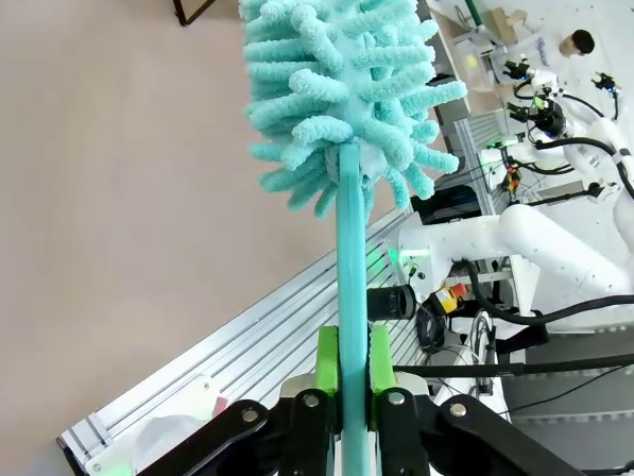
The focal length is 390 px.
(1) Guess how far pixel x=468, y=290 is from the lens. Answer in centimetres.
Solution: 113.3 cm
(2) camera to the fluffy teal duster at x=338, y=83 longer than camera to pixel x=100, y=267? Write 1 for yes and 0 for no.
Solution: 0
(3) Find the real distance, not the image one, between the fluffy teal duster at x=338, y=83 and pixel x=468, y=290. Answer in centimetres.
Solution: 114.1 cm
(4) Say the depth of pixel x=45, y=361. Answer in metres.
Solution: 0.274 m
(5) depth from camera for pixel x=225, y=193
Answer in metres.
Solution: 0.465 m
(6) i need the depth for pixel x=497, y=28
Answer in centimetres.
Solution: 228.8 cm
